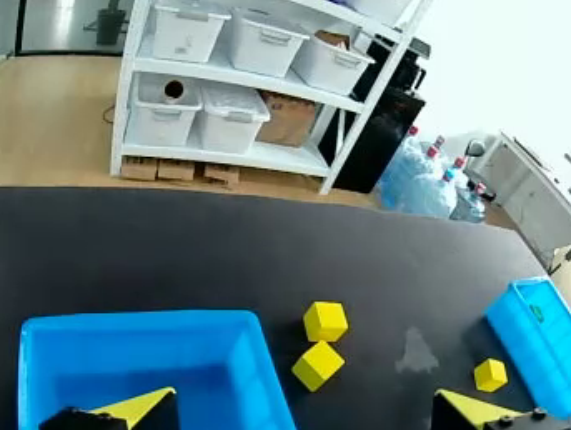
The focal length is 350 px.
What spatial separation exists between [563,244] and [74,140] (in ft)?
12.034

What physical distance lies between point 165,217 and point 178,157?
1.213 meters

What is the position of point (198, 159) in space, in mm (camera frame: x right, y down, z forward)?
(-393, -260, 1558)

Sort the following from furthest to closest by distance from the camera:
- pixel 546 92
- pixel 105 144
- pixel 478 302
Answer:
pixel 546 92 → pixel 105 144 → pixel 478 302

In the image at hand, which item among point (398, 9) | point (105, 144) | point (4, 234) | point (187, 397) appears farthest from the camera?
point (105, 144)

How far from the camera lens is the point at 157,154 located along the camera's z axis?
4.832ft

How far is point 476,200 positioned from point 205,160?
57.27 inches

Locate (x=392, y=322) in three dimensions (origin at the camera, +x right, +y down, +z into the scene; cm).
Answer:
(12.6, 12.5, 38.7)

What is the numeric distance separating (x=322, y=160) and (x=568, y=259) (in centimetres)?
153.7

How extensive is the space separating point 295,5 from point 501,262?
1575mm

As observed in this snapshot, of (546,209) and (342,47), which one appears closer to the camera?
(342,47)

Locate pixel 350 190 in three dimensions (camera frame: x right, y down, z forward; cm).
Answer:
(37.8, -14.6, 203.7)

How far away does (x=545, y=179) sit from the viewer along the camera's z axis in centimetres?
210.2

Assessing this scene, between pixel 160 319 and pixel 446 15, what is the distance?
8.518ft

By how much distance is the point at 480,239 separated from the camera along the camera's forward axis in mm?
666

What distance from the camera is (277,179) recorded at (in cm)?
185.8

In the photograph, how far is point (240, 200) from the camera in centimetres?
45.8

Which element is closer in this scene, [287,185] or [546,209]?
[287,185]

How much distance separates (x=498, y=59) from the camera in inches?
89.49

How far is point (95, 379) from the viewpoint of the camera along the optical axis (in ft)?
0.733

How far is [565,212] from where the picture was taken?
2377 millimetres

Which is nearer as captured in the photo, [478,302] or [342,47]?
[478,302]

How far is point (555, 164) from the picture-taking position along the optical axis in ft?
9.187
